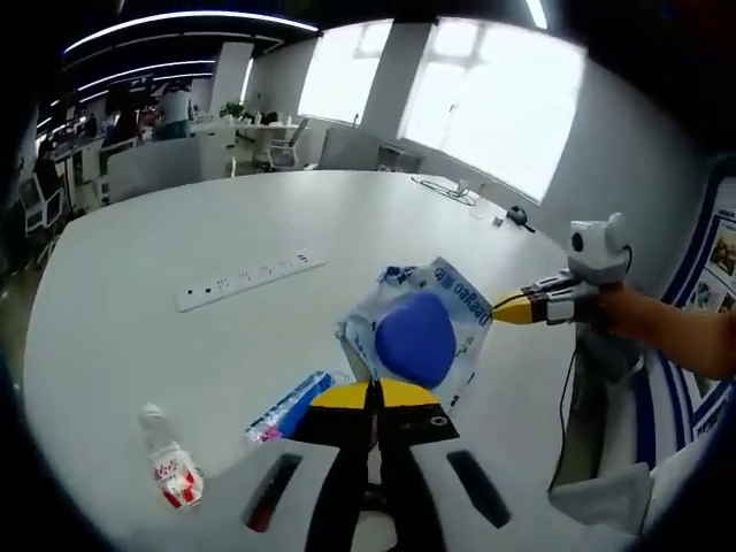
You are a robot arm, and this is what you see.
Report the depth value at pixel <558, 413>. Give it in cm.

In this image, the depth of pixel <558, 413> is roughly 29.0 cm.

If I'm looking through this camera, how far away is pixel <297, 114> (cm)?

From the lens, pixel <297, 114> is about 357.7 cm away.

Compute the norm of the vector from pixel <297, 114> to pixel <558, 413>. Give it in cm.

Going straight from pixel <297, 114> to pixel <558, 413> covers 489.1 cm.

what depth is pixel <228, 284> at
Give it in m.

From where the picture was taken, pixel <228, 284> is about 0.352 m away.

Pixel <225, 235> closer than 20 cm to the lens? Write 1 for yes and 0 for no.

0

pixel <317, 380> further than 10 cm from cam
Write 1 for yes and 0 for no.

1

